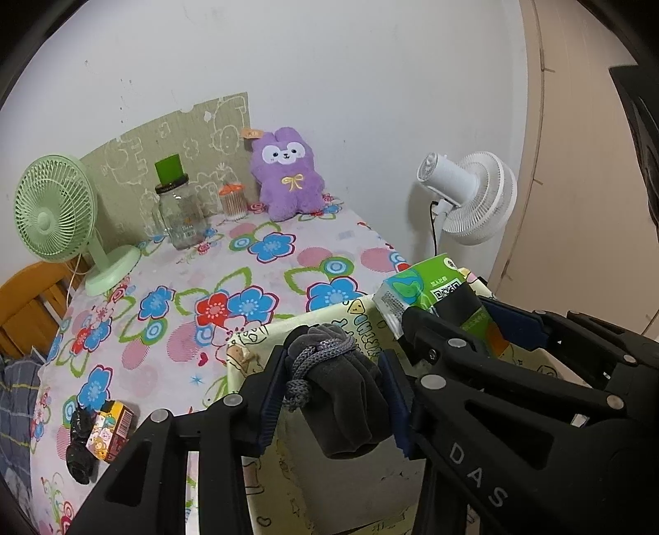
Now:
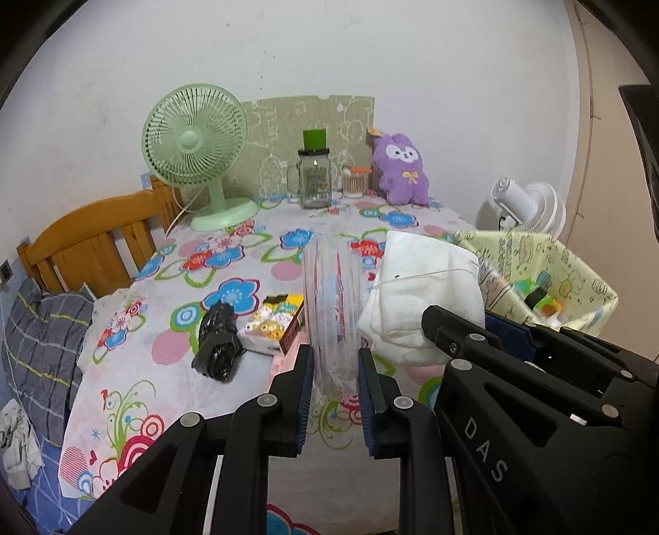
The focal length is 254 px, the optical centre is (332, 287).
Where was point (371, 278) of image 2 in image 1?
[202, 362]
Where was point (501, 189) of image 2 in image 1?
[428, 169]
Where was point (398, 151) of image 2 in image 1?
[276, 152]
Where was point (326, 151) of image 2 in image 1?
[185, 179]
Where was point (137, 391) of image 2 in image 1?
[56, 481]
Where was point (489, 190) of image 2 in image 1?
[416, 171]
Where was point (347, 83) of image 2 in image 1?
[212, 85]
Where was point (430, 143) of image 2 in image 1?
[328, 129]
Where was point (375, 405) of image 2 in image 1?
on the gripper
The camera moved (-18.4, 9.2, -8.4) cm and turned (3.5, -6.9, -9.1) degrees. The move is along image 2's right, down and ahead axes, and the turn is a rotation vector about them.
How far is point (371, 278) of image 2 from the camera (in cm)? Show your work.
Match in image 1: (202, 362)
Lens distortion: too large to triangulate
Estimated depth ≈ 34.9 cm
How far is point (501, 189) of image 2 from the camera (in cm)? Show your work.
Match in image 1: (428, 169)
Lens distortion: too large to triangulate
Estimated depth ≈ 63.3 cm
